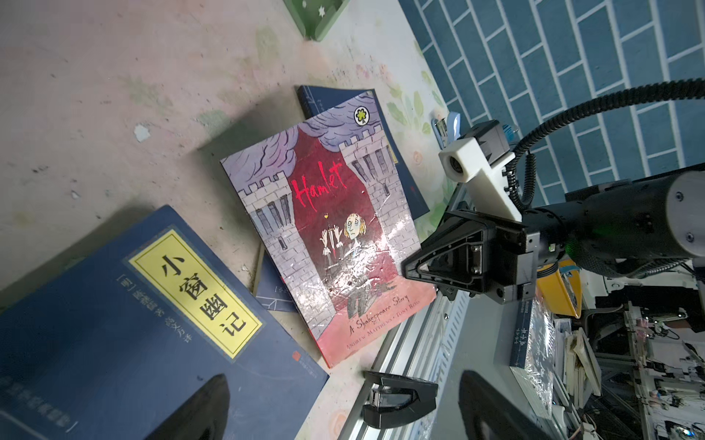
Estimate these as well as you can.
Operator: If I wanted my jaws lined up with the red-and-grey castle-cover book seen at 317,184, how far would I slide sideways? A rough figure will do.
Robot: 2 cm to the left
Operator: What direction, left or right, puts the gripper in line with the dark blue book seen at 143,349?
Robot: Left
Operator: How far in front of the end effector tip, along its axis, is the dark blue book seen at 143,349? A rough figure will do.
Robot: About 5 cm
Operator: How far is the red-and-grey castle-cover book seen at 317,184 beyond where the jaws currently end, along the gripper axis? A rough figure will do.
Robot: About 14 cm
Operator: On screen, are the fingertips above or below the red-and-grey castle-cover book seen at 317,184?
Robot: Below
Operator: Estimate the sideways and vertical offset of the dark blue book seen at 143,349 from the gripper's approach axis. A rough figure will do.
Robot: 12 cm to the left / 4 cm down
